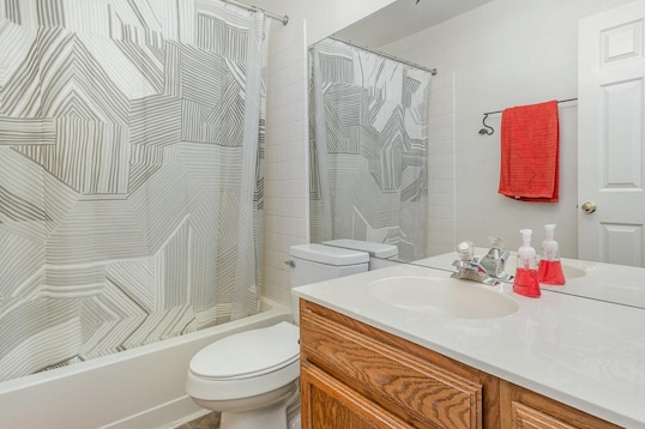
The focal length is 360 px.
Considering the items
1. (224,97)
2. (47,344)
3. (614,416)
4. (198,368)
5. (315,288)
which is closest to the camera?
(614,416)

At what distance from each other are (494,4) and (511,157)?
476mm

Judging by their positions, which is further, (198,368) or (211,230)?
(211,230)

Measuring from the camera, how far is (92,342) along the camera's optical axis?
1.54m

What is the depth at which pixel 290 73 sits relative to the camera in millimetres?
1957

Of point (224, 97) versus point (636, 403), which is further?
point (224, 97)

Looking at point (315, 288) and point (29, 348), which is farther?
point (29, 348)

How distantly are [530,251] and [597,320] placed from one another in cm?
22

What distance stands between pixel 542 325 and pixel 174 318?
1.55m

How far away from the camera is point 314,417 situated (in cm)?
96

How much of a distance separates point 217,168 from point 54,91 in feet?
2.27

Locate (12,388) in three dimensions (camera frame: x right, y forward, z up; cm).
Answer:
(-109, 132, -61)

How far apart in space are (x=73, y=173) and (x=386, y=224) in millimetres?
1281

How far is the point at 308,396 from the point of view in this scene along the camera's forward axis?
978mm

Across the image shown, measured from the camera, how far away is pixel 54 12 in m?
1.39

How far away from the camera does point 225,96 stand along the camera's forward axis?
1818 millimetres

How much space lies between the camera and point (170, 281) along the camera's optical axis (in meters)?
1.71

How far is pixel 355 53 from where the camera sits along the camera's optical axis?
5.21 feet

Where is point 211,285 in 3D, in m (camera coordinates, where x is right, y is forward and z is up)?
(-0.55, 1.83, -0.36)

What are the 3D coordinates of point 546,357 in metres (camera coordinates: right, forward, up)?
(0.37, 0.59, -0.24)

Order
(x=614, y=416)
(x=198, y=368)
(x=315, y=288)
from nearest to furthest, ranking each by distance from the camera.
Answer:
(x=614, y=416)
(x=315, y=288)
(x=198, y=368)

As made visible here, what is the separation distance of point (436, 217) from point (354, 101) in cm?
71

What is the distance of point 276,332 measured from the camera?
1.49 metres
